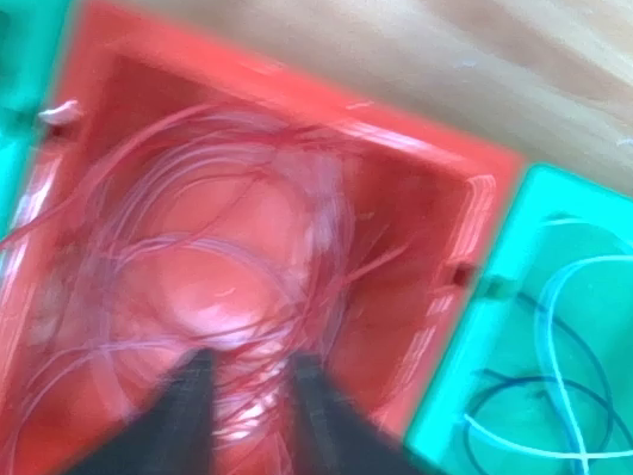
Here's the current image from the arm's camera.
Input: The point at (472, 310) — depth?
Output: Estimated at 0.214m.
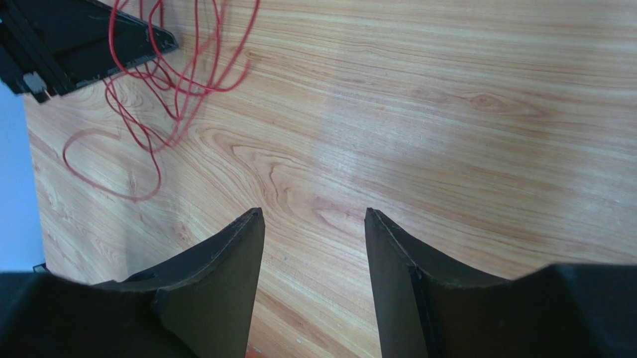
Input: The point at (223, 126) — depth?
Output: Estimated at 0.240m.
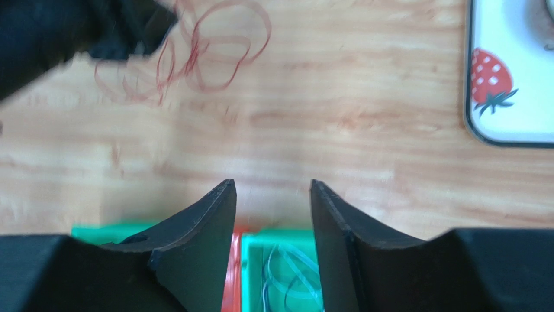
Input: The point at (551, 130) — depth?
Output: Estimated at 0.346m.
